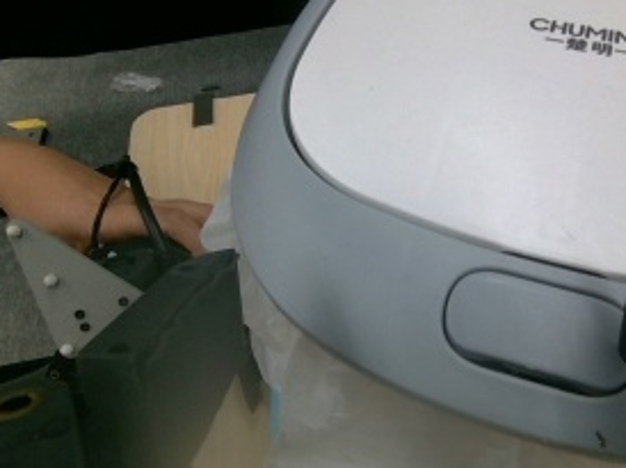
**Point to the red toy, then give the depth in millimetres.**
I don't see the red toy anywhere in the frame.

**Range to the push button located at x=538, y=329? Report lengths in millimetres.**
Roughly 104 mm.

